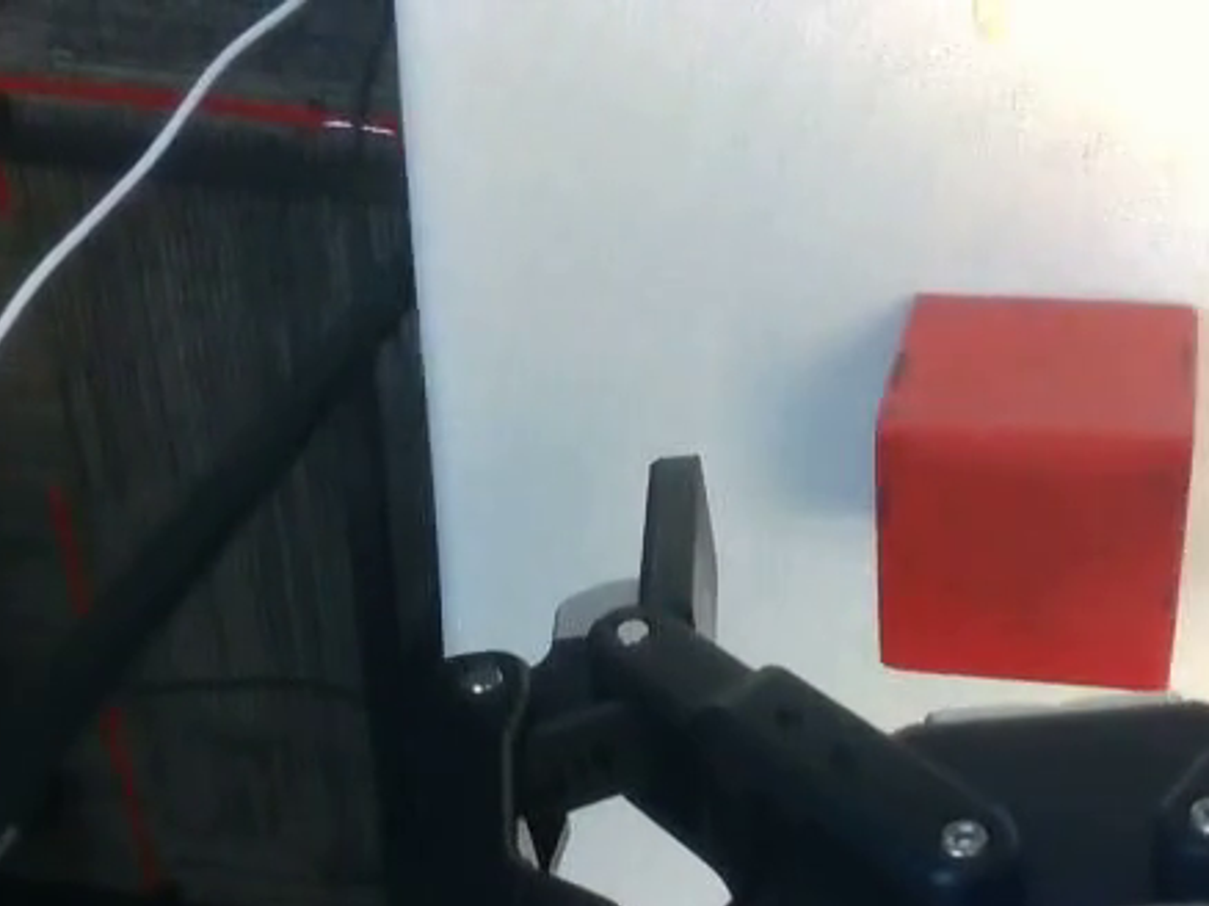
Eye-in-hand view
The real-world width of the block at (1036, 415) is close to 0.047 m.
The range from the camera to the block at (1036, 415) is 0.258 m.
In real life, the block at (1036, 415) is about 0.067 m long.
